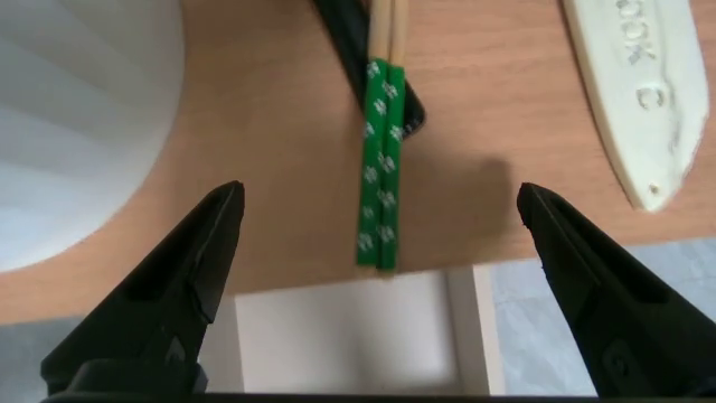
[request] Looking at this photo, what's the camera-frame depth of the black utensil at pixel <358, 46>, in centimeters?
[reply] The black utensil at pixel <358, 46> appears at a camera distance of 14.0 cm.
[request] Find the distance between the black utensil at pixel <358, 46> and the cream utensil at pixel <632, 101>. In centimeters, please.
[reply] Measured point to point, the black utensil at pixel <358, 46> and the cream utensil at pixel <632, 101> are 10.8 cm apart.
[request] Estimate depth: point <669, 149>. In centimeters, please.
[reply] Point <669, 149> sits 14.2 cm from the camera.
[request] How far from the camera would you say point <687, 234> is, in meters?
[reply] Point <687, 234> appears at a camera distance of 0.143 m.
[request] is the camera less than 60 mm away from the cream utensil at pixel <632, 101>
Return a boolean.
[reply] False
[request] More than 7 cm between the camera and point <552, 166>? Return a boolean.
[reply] True
